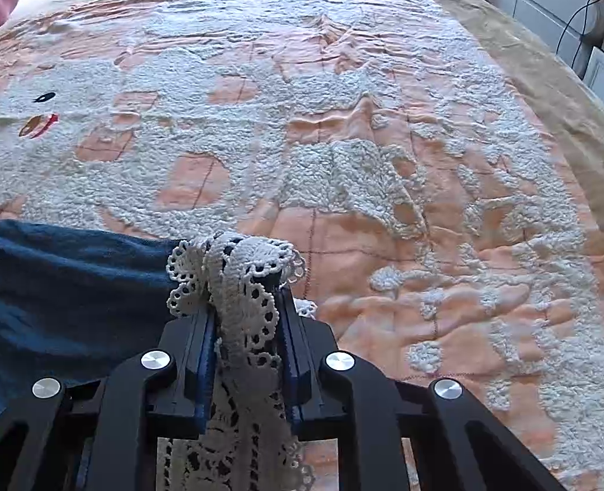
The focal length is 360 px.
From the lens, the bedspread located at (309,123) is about 10.5 inches away.
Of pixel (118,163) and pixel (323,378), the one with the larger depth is pixel (118,163).
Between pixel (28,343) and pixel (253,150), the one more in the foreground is pixel (28,343).
